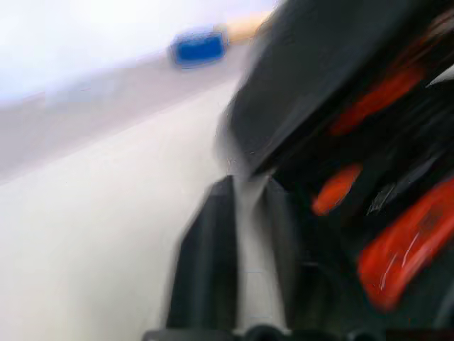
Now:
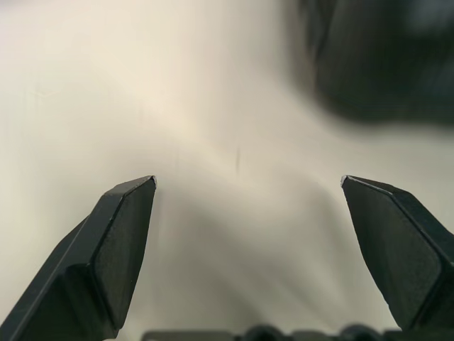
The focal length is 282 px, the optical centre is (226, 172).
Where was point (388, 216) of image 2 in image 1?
on the gripper
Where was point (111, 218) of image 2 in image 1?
on the gripper
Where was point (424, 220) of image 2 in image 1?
on the gripper
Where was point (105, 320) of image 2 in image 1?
on the gripper
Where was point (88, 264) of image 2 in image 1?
on the gripper
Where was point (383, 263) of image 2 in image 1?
on the gripper
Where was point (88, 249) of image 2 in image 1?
on the gripper
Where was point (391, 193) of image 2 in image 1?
on the gripper
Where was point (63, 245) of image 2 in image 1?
on the gripper
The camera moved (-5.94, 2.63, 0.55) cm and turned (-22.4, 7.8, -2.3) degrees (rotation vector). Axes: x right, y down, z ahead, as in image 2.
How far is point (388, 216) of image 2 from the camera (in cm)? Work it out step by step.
Match in image 1: it moves with the camera, so can't triangulate
Depth ≈ 7.5 cm
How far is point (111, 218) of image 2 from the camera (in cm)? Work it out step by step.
Match in image 1: it moves with the camera, so can't triangulate
Depth ≈ 6.7 cm
